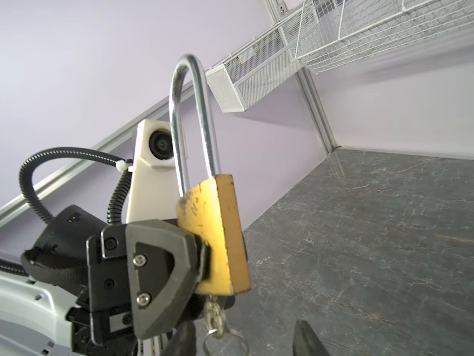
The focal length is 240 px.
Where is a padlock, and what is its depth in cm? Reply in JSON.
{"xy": [208, 215], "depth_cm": 10.1}
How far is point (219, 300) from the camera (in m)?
0.115
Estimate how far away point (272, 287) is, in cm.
49.0
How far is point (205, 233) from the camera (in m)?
0.102
